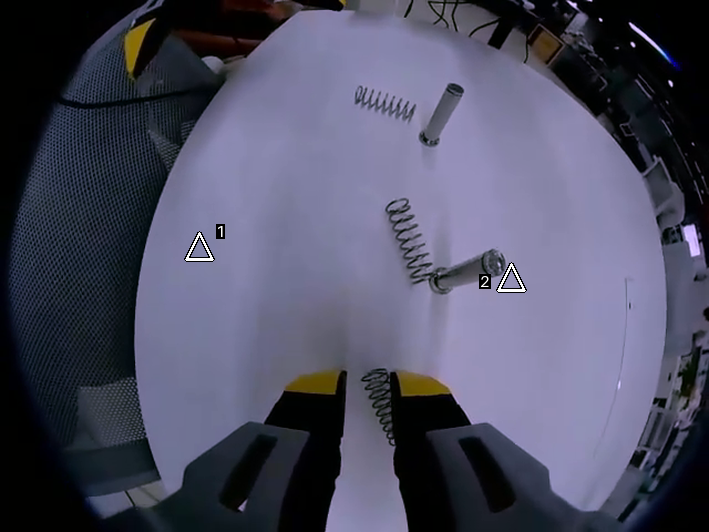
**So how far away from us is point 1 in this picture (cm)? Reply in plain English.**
The photo places point 1 at a depth of 13.1 cm.

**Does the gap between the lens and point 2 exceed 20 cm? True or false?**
false

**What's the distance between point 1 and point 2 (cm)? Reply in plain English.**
The segment joining point 1 and point 2 has a length of 22.6 cm.

